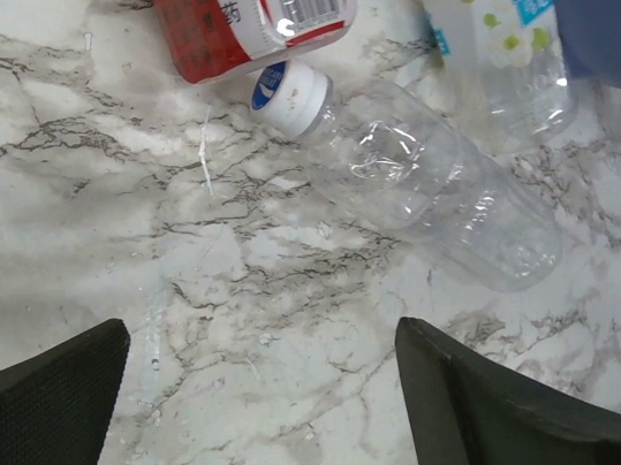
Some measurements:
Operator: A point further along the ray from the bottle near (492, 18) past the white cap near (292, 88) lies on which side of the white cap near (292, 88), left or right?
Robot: left
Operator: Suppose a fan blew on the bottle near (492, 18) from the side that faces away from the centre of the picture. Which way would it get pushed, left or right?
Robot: left
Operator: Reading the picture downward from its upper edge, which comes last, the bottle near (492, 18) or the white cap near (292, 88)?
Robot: the white cap
